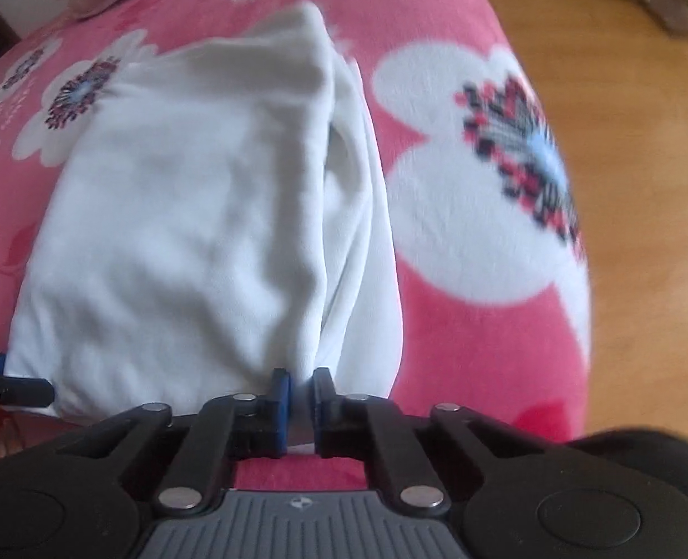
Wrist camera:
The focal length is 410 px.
how far away is pixel (x=353, y=348) from the camera in this shot
16.1 cm
Which is the more distant of pixel (x=408, y=338) and pixel (x=8, y=104)?
Pixel (x=8, y=104)
Tell me the distance from the viewpoint to pixel (x=120, y=381).
17.2 cm
Measure the straight-line distance from pixel (x=8, y=104) to pixel (x=120, y=381).
66.7 cm
